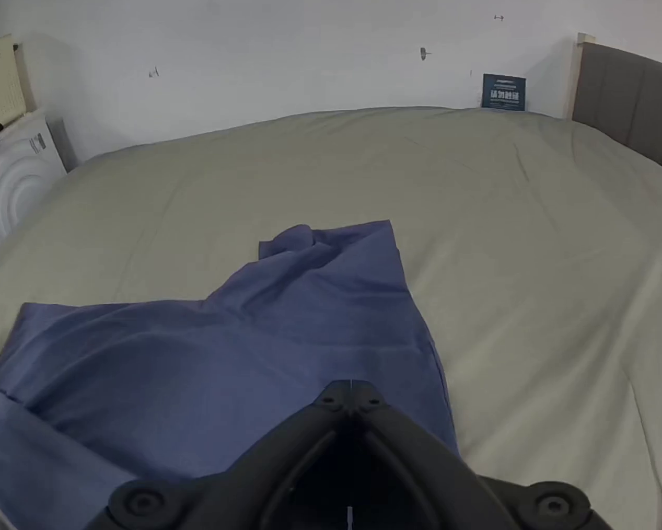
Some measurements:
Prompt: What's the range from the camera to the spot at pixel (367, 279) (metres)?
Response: 0.297

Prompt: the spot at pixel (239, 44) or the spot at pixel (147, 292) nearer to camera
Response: spot at pixel (147, 292)

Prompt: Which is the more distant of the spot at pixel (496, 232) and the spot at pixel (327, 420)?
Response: spot at pixel (496, 232)

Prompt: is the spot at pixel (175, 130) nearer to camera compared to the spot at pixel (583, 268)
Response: nope

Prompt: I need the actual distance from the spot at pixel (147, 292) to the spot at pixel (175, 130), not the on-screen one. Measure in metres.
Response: 0.948

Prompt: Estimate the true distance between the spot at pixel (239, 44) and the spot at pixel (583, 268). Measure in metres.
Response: 1.105

